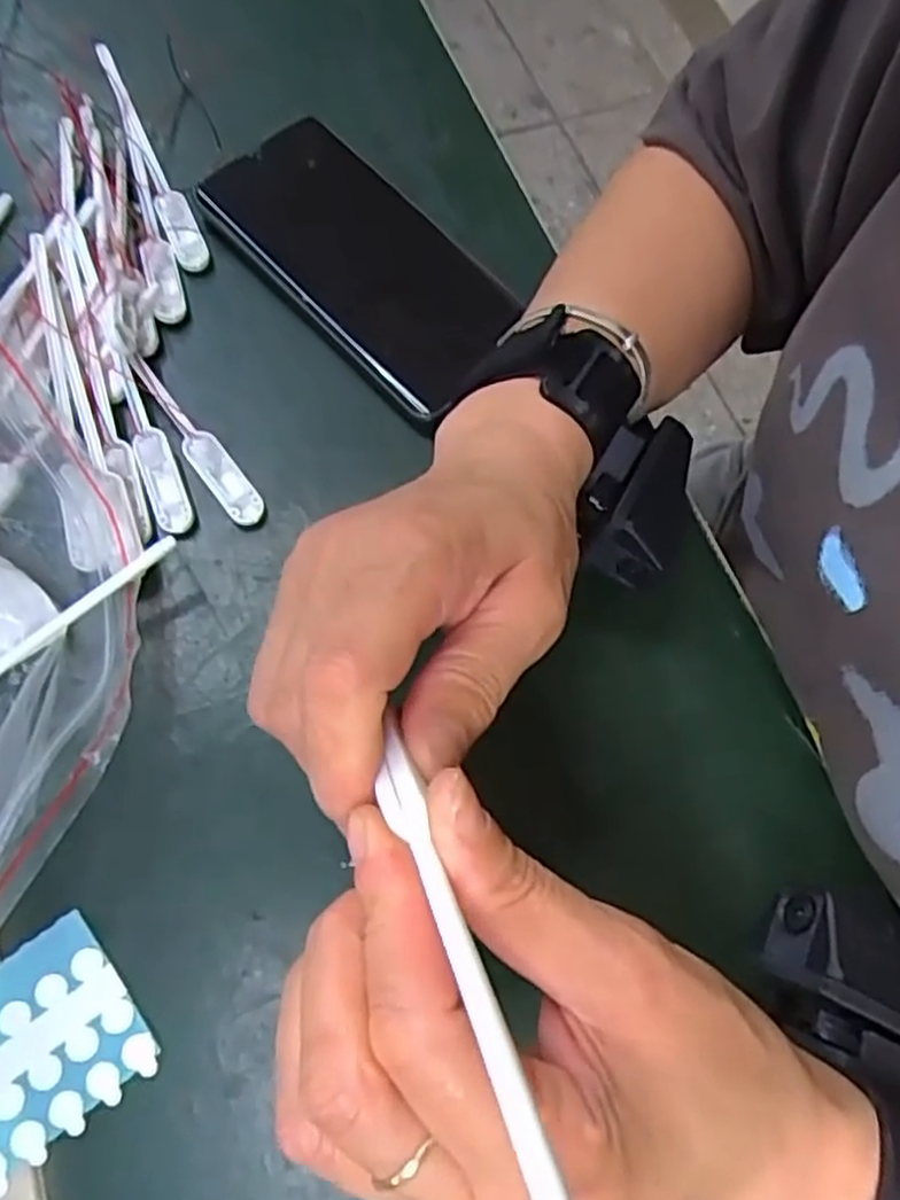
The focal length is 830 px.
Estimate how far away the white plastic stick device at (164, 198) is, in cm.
39.9
